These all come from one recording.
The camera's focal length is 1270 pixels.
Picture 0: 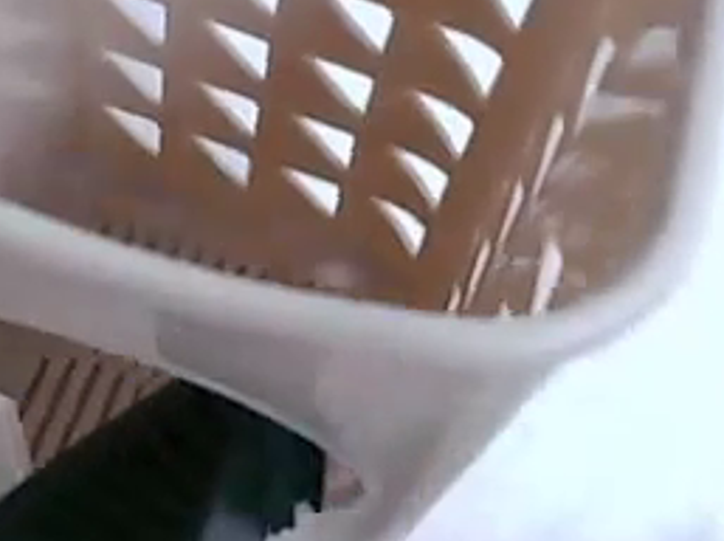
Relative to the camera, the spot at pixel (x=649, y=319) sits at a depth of 280 millimeters.
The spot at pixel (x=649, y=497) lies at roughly 261 millimeters from the camera.
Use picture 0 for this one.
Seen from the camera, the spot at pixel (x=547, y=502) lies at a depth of 255 millimeters.
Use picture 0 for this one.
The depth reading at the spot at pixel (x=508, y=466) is 257 millimeters.
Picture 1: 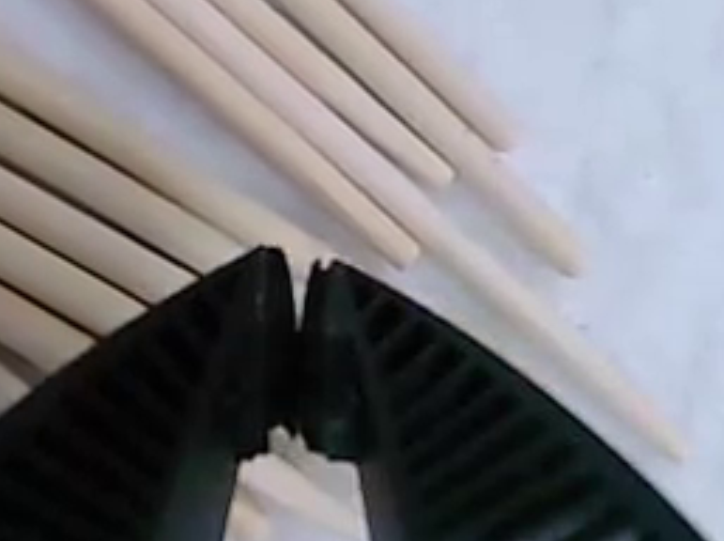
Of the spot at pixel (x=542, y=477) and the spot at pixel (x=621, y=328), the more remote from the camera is the spot at pixel (x=621, y=328).
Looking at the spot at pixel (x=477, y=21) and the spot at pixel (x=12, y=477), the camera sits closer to the spot at pixel (x=12, y=477).
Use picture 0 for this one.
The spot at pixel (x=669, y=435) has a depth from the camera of 268 millimeters.
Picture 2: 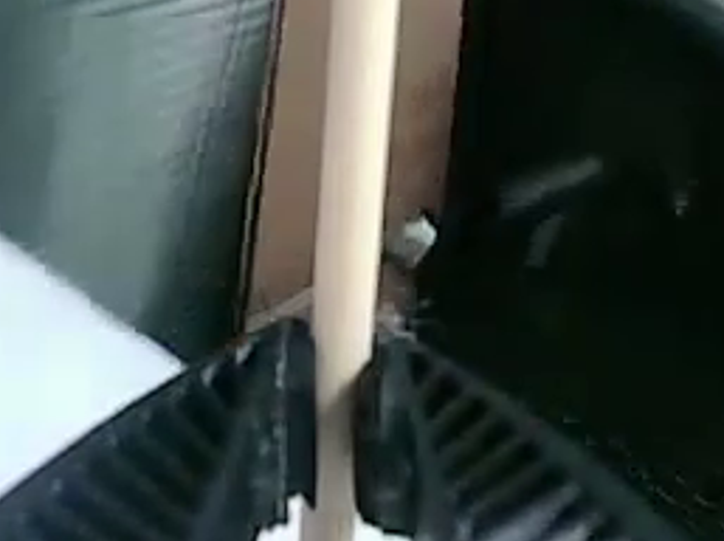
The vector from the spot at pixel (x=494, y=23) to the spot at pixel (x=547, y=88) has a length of 42 millimeters.
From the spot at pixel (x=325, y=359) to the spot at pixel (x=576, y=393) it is 612 millimeters.
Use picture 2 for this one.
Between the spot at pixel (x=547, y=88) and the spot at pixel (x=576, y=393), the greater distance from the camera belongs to the spot at pixel (x=576, y=393).
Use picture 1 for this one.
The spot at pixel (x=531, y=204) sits 176 millimeters from the camera.
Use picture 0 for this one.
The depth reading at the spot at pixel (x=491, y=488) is 254 millimeters.
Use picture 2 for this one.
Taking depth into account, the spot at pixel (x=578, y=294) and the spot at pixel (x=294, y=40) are 468 millimeters apart.
